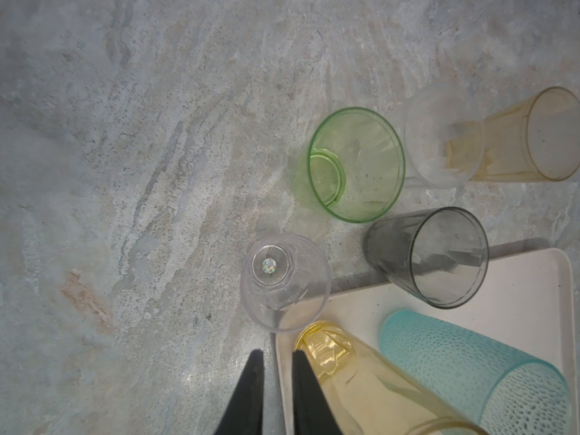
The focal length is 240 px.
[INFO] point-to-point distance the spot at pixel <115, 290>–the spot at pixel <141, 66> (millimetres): 176
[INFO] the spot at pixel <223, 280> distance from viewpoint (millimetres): 219
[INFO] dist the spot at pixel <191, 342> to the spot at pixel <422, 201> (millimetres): 269
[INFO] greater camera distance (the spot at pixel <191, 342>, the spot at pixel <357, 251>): spot at pixel <357, 251>
